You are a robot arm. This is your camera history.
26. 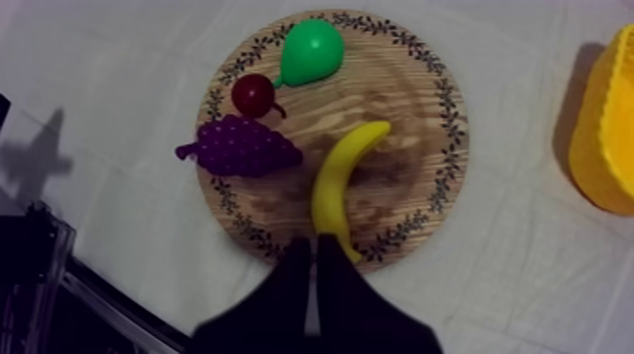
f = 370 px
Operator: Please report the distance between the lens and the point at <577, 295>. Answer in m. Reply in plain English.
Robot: Seen from the camera, the point at <577, 295> lies at a depth of 0.361 m.
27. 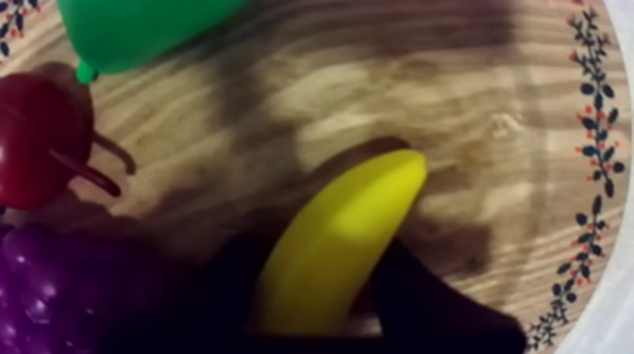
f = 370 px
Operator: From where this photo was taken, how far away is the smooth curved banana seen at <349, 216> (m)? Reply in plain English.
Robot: The z-distance from the camera to the smooth curved banana seen at <349, 216> is 0.107 m.
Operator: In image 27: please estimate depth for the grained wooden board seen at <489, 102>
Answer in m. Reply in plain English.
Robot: Relative to the camera, the grained wooden board seen at <489, 102> sits at a depth of 0.117 m.
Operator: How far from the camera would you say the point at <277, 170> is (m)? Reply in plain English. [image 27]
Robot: By my estimate, the point at <277, 170> is 0.122 m from the camera.
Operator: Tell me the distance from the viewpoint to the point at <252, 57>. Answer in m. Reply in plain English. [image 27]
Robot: The distance between the lens and the point at <252, 57> is 0.111 m.
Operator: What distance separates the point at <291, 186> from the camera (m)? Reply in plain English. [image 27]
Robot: The point at <291, 186> lies at roughly 0.124 m from the camera.
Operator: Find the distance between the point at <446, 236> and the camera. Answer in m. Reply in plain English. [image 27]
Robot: The distance between the lens and the point at <446, 236> is 0.132 m.
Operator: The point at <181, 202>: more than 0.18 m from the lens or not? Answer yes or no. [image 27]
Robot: No
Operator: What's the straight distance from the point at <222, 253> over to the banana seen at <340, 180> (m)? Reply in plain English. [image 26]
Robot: In the real scene, the point at <222, 253> and the banana seen at <340, 180> are separated by 0.160 m, point to point.
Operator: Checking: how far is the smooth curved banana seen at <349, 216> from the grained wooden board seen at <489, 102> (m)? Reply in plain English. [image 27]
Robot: Between the smooth curved banana seen at <349, 216> and the grained wooden board seen at <489, 102>, the distance is 0.064 m.
